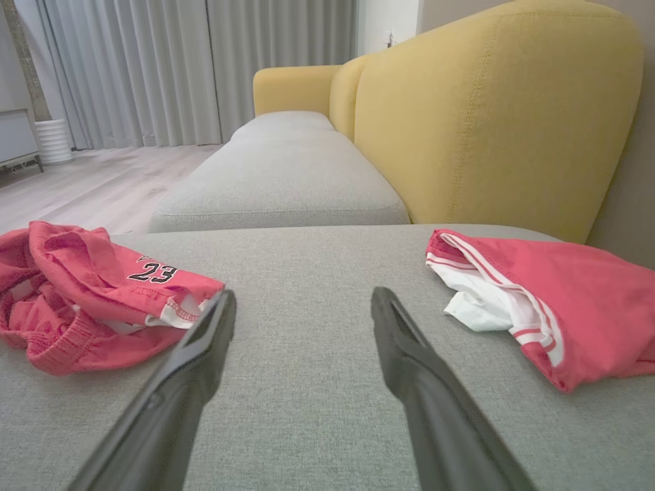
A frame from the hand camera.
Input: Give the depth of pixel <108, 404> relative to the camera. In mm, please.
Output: 200 mm
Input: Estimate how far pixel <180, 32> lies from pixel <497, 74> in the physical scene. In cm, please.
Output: 374.9 cm
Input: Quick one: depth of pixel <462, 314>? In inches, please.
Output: 11.0 in
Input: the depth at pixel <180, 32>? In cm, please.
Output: 333.6 cm
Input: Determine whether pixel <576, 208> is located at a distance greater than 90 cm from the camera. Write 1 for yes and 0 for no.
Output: 0
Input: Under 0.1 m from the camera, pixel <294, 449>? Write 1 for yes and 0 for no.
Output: 0
